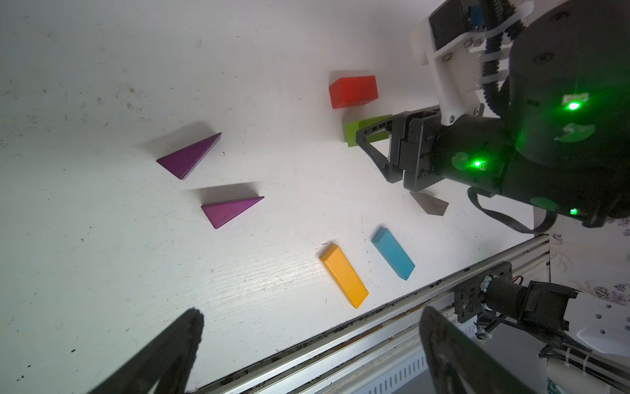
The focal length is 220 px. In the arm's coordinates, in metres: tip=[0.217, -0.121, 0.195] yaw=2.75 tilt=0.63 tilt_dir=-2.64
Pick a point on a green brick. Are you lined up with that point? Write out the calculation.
Green brick: pixel (351, 127)
Going straight down, the gripper lands at: (246, 239)
Gap right in the image ≈ 0.134 m
Gap up in the image ≈ 0.135 m
Image right, in the arm's axes = (cos(yaw), sin(yaw)) = (cos(2.75), sin(2.75)) = (-0.924, 0.382)
Image up, in the arm's axes = (-sin(yaw), cos(yaw)) = (-0.382, -0.924)
Move = gap right * image right + gap up * image up = 0.134 * (-0.924, 0.382) + 0.135 * (-0.382, -0.924) = (-0.175, -0.074) m
Target = tip + move = (0.217, -0.121) + (-0.175, -0.074) = (0.042, -0.195) m
Distance to move = sqrt((-0.175)^2 + (-0.074)^2) = 0.190 m
Lined up (within 0.02 m)? 0.190 >= 0.02, so no
